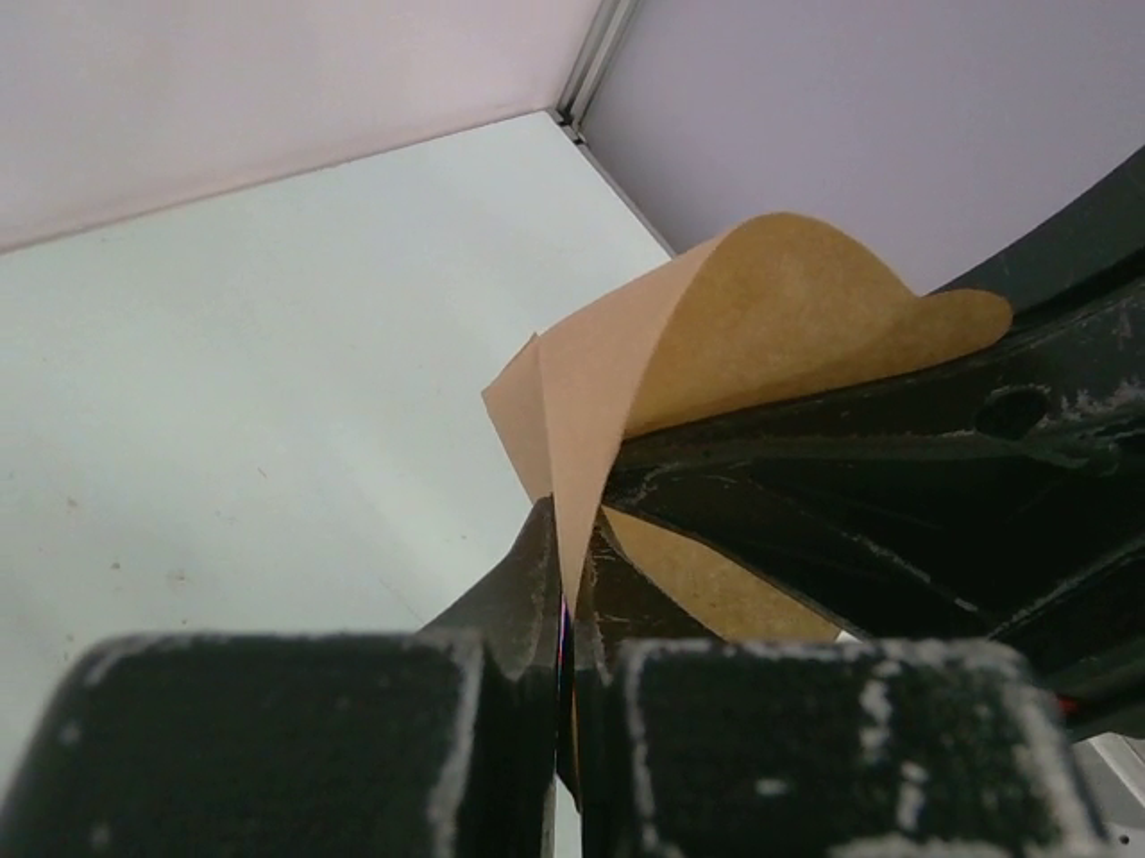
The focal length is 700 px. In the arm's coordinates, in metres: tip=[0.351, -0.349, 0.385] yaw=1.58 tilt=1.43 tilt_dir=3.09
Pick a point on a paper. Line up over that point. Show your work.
Paper: pixel (777, 311)
Where the gripper would land: (366, 736)
Error right in the image ≈ 0.013 m
Error up in the image ≈ 0.013 m
Image right, in the arm's axes = (cos(yaw), sin(yaw)) = (cos(1.58), sin(1.58)) = (-0.009, 1.000)
Image up, in the arm's axes = (-sin(yaw), cos(yaw)) = (-1.000, -0.009)
Move = error right × image right + error up × image up = 0.013 × (-0.009, 1.000) + 0.013 × (-1.000, -0.009) = (-0.013, 0.013) m
Target = tip + move = (0.351, -0.349) + (-0.013, 0.013) = (0.338, -0.336) m
Length of the move = √((-0.013)² + 0.013²) = 0.018 m
Lined up already (within 0.02 m)? 0.018 < 0.02, so yes
